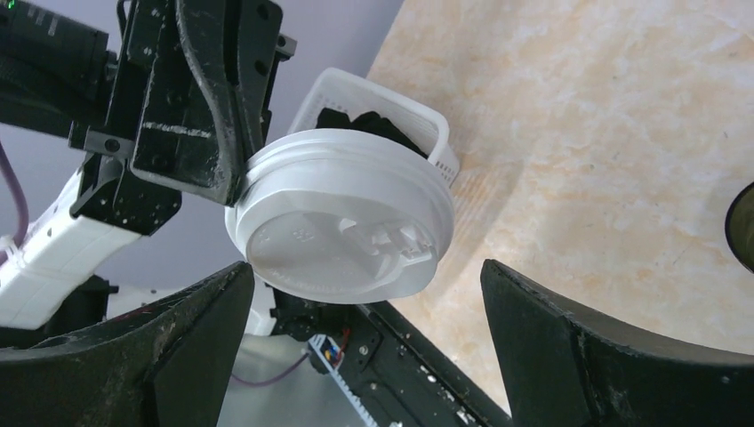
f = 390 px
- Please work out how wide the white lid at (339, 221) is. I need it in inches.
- 2.9 in.
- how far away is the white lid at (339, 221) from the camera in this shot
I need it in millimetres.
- 129 mm.
